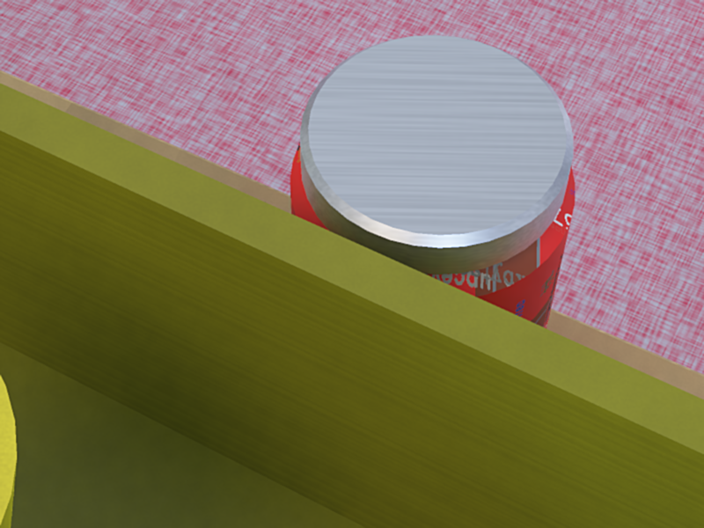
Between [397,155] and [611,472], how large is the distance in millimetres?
88

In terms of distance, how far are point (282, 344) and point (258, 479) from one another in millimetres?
81

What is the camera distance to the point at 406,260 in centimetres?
34.0

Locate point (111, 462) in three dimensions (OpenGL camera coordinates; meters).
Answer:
(-0.070, -0.058, -0.426)

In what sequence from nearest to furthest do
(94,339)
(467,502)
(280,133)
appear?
(467,502)
(94,339)
(280,133)

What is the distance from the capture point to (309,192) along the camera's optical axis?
351 mm

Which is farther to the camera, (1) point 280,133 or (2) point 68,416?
(1) point 280,133

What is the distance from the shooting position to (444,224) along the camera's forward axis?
335 mm

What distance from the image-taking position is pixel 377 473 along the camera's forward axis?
384 millimetres

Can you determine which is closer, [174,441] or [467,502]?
[467,502]

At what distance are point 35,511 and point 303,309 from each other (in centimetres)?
12.7

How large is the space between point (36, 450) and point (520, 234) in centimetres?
16.9

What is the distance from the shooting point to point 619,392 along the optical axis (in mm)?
306

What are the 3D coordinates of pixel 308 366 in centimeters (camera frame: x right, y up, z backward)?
(-1.1, -2.5, -35.7)

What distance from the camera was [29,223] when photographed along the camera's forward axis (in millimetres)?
375

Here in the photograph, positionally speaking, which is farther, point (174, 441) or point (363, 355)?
point (174, 441)

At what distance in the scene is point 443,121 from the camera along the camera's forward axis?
1.155 ft

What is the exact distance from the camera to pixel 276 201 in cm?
48.3

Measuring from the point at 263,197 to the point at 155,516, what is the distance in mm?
119

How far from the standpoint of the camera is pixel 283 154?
1575 millimetres

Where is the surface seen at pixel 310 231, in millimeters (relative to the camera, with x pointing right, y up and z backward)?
(-9, 7, -329)

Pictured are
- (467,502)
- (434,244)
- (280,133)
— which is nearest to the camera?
(434,244)

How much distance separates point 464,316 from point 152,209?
0.251 feet
